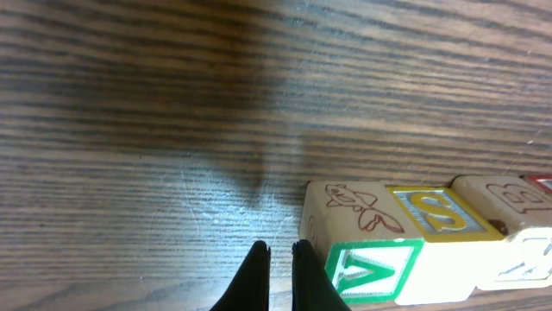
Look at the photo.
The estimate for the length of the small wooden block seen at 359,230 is 44 millimeters.
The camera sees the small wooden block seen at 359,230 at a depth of 83 millimeters.
